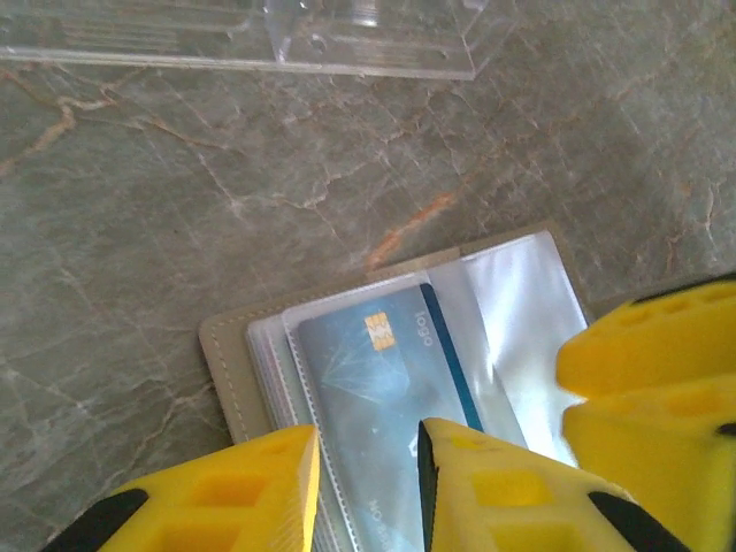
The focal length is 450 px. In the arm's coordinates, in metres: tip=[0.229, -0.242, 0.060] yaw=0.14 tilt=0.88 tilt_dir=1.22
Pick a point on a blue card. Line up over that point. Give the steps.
Blue card: at (385, 385)
Where the gripper would land: (289, 435)
Gap right in the picture ≈ 0.025 m
Gap up in the picture ≈ 0.015 m
Picture right, in the arm's axes = (cos(yaw), sin(yaw)) = (cos(0.14), sin(0.14)) = (0.990, 0.140)
Picture up, in the arm's axes = (-sin(yaw), cos(yaw)) = (-0.140, 0.990)
Move = gap right × picture right + gap up × picture up = 0.025 × (0.990, 0.140) + 0.015 × (-0.140, 0.990) = (0.023, 0.018) m
New position = tip + move = (0.229, -0.242) + (0.023, 0.018) = (0.252, -0.224) m
Length of the move = √(0.023² + 0.018²) = 0.029 m
Lined up before the move (within 0.02 m)? 0.029 ≥ 0.02, so no
